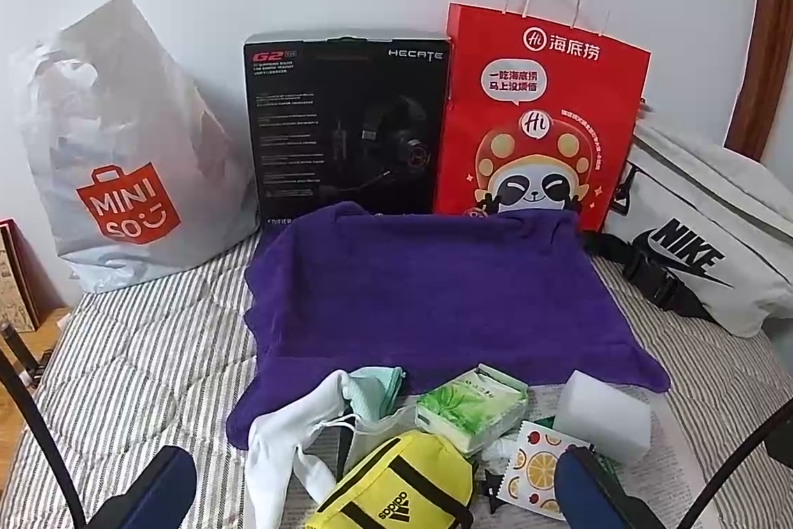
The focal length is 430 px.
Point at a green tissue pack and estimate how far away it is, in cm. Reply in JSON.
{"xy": [470, 405], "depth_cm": 29.6}
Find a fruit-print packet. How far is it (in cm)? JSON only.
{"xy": [530, 467], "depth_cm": 28.9}
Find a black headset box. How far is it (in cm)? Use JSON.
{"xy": [344, 121], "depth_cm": 41.5}
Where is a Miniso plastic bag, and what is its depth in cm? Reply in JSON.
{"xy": [125, 156], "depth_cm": 30.4}
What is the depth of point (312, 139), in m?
0.426
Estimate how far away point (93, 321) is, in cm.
40.0
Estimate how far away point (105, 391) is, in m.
0.342
